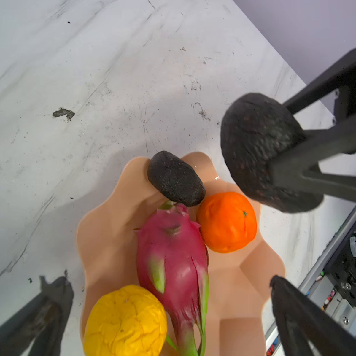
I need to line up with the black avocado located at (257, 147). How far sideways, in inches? right: 2.0 in
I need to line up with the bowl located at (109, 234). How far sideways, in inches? left: 3.0 in
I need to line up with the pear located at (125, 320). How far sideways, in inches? left: 1.5 in
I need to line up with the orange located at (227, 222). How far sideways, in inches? right: 2.6 in
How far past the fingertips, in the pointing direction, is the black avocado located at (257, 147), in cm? 4.9 cm
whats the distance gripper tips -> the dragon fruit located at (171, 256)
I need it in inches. 4.5 in
